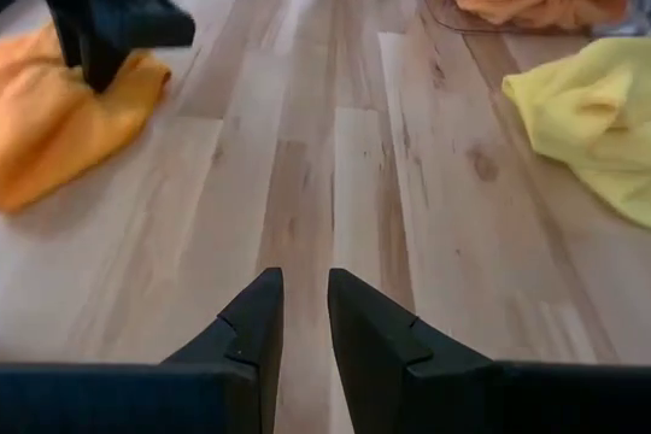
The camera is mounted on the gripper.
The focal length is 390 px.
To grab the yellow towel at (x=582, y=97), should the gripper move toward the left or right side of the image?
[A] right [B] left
A
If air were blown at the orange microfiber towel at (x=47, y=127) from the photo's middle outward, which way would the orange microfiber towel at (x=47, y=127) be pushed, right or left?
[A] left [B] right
A
